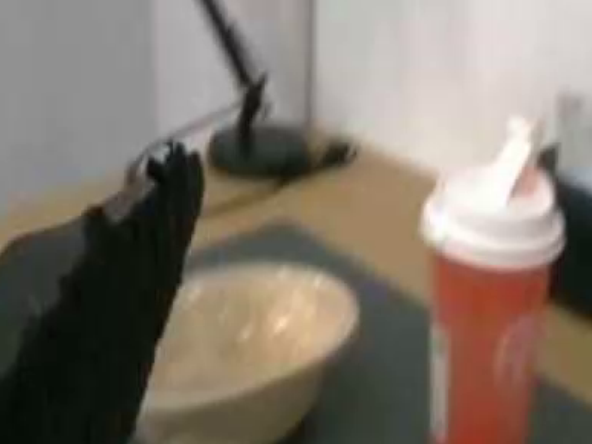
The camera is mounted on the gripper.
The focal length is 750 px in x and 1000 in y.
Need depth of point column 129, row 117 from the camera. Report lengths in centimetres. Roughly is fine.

149 centimetres

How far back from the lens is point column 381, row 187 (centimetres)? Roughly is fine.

102 centimetres

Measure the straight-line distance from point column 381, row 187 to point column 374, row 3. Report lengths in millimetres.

231 millimetres

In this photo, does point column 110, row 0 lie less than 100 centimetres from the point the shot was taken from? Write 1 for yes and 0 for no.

0

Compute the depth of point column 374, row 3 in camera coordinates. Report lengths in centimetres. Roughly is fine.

112 centimetres

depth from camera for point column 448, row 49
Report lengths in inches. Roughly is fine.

40 inches

